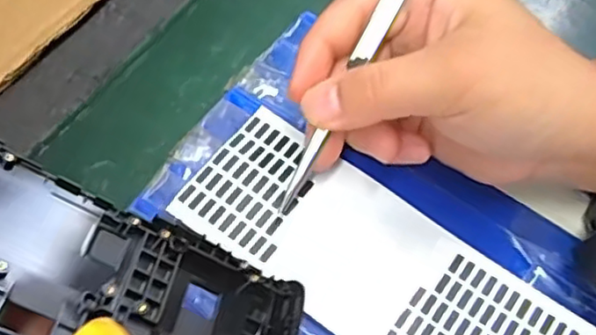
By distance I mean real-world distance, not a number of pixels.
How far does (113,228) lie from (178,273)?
2.3cm

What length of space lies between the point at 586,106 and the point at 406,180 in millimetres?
76

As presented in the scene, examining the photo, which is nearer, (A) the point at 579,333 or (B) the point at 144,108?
(A) the point at 579,333

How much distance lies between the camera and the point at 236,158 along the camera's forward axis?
26.9 cm

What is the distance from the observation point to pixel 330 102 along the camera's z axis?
232mm

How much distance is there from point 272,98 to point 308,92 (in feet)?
0.179

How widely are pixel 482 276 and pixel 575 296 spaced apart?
0.040 metres

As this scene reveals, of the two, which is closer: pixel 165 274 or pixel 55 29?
pixel 165 274

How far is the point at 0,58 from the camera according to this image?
28.6cm

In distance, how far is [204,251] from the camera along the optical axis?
0.192 meters

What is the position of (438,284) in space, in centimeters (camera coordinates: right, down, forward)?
(5.6, 4.7, 25.3)

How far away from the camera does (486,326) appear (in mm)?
247

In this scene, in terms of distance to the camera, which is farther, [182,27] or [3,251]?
[182,27]

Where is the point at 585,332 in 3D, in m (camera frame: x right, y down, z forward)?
(0.112, 0.065, 0.248)

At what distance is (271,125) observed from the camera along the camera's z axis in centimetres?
28.0

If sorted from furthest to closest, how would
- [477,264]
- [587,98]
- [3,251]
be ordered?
1. [477,264]
2. [587,98]
3. [3,251]

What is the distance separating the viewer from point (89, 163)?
27.5cm

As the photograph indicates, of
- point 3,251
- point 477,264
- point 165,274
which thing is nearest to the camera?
point 3,251

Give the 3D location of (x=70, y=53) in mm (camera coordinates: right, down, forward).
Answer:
(-107, -53, 301)

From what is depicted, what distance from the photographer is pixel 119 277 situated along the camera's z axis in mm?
176

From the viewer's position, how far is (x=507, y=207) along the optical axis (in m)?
0.280

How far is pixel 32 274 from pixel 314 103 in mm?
117

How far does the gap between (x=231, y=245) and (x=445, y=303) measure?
0.287ft
